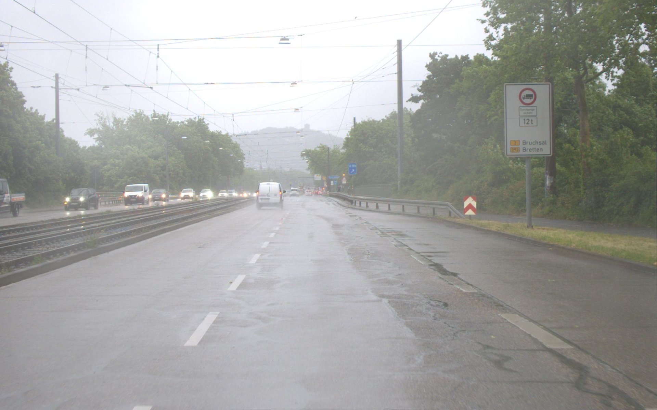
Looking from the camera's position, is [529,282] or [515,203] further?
[515,203]

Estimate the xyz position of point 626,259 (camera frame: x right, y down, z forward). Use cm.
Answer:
(589, 115, 2297)

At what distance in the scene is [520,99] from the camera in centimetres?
3775

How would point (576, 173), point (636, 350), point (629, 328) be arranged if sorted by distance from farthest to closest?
1. point (576, 173)
2. point (629, 328)
3. point (636, 350)

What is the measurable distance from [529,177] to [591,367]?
163 ft

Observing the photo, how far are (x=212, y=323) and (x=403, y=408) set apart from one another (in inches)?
203

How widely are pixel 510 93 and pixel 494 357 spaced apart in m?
32.1

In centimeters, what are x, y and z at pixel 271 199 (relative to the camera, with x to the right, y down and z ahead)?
(-357, -11, 7584)

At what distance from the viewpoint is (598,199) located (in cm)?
4450

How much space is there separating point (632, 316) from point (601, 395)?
213 inches

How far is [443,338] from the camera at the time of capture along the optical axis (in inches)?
464

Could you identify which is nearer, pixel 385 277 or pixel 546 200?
pixel 385 277

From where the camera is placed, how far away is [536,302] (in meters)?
15.5

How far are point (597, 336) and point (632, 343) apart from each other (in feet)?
1.57

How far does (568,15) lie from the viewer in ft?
138

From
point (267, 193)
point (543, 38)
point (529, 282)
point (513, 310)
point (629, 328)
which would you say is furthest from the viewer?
point (267, 193)

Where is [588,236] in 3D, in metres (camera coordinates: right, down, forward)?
(6.97, 0.96, 31.23)

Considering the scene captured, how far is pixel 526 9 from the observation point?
42.7m

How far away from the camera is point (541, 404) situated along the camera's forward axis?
8.36 metres

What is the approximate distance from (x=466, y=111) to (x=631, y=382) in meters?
70.8

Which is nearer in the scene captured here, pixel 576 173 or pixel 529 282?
pixel 529 282

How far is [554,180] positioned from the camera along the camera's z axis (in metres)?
52.8

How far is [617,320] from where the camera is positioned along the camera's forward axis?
44.1ft
